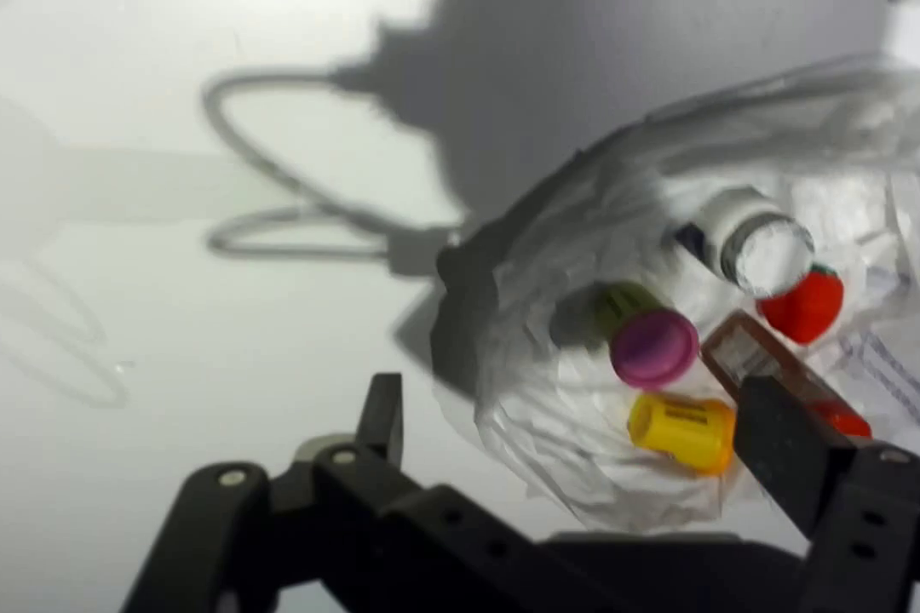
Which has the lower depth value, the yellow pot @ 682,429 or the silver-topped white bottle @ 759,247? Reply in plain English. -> Comparing the yellow pot @ 682,429 with the silver-topped white bottle @ 759,247, the nearer to the camera is the silver-topped white bottle.
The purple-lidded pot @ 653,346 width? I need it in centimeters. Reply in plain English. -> The physical width of the purple-lidded pot @ 653,346 comes out to 5.1 centimeters.
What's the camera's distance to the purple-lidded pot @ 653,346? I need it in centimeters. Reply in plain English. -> From the look of it, the purple-lidded pot @ 653,346 is 35.7 centimeters from the camera.
